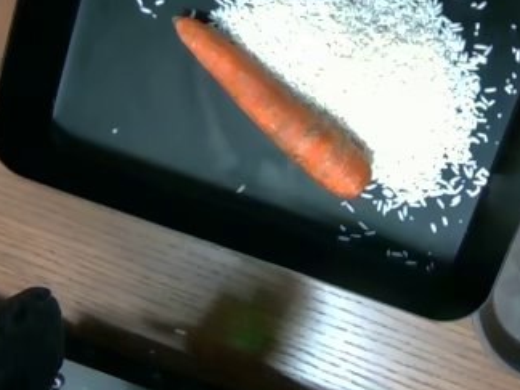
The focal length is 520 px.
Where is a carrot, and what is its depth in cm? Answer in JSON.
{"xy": [312, 142], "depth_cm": 26.6}
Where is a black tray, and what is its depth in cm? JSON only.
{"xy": [130, 79], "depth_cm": 29.7}
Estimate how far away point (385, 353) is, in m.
0.307
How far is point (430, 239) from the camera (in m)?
0.293
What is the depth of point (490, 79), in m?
0.278
